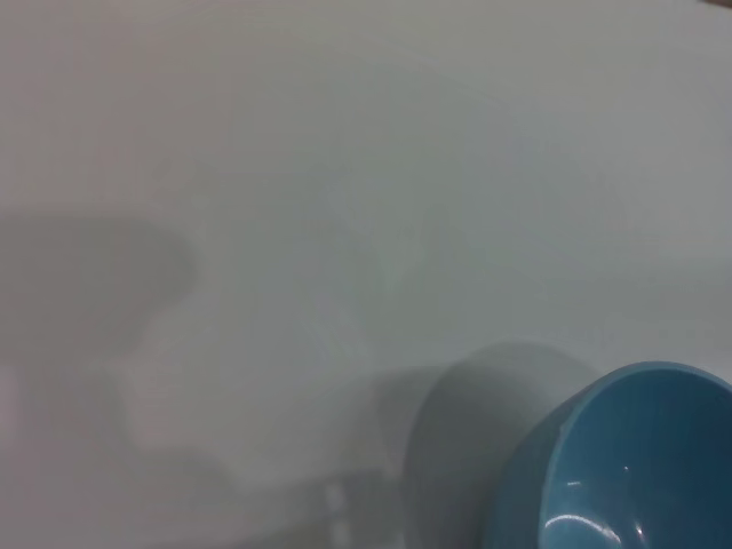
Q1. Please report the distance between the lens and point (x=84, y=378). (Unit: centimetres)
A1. Point (x=84, y=378) lies at roughly 23.0 cm from the camera.

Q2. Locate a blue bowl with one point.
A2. (x=622, y=463)

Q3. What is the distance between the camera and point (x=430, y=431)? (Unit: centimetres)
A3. The camera sees point (x=430, y=431) at a depth of 28.0 cm.

